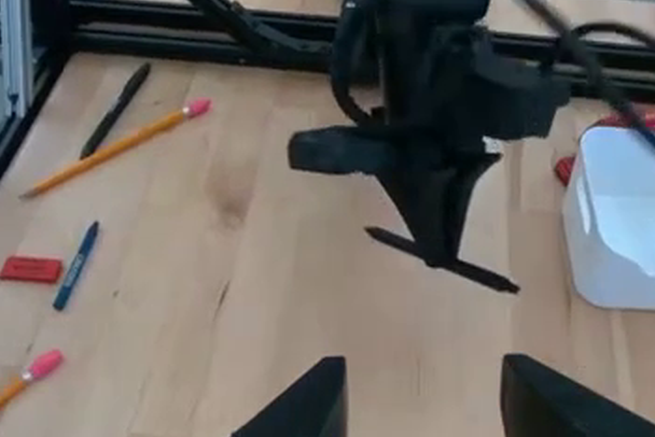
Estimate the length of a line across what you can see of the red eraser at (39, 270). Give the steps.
Actual span ≈ 4.8 cm
Opposite edges: (5, 267), (61, 272)
Span in the image = √((61 - 5)² + (272 - 267)²) = 56 px
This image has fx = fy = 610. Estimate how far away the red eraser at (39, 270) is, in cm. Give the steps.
Distance = focal length × actual span / span in the image = 610 × 4.8 / 56 = 52.3 cm
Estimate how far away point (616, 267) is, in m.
0.46
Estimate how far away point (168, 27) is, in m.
0.68
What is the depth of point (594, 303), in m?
0.51
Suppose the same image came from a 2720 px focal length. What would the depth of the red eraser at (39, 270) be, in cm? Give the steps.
Distance = focal length × actual span / span in the image = 2720 × 4.8 / 56 = 233.1 cm
